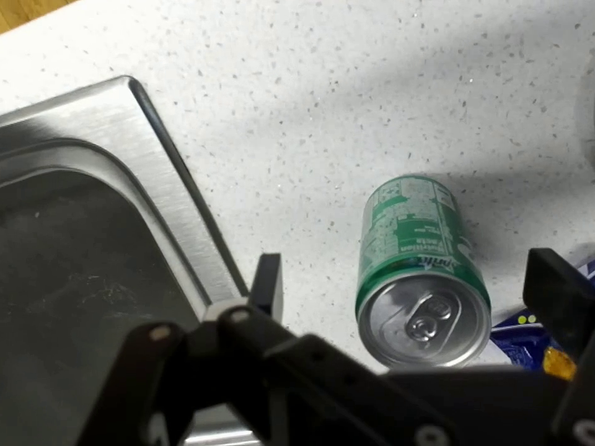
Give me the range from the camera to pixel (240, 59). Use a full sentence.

The distance from the camera to pixel (240, 59) is 24.8 cm.

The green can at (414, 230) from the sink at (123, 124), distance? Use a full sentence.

The distance of the green can at (414, 230) from the sink at (123, 124) is about 18.4 cm.

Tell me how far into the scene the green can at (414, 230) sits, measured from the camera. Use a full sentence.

In this image, the depth of the green can at (414, 230) is roughly 20.1 cm.

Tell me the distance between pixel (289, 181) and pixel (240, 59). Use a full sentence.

In the real scene, pixel (289, 181) and pixel (240, 59) are separated by 7.5 cm, point to point.

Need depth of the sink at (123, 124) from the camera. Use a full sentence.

The depth at the sink at (123, 124) is 27.5 cm.

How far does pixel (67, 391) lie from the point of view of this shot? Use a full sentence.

Pixel (67, 391) is at a depth of 47.3 cm.

